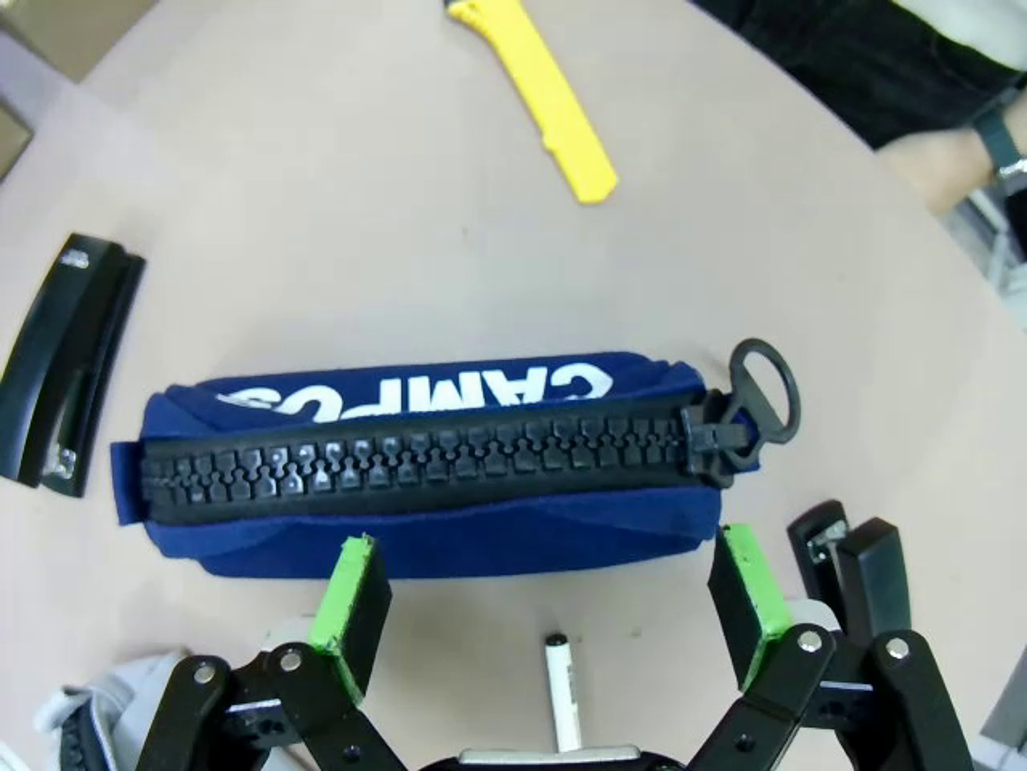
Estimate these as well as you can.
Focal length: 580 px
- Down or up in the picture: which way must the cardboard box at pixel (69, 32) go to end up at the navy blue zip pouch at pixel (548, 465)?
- down
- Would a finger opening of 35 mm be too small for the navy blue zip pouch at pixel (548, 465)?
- yes
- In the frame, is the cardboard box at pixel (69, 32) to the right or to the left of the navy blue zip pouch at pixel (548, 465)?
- left
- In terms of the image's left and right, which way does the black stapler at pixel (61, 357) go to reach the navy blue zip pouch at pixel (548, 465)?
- right
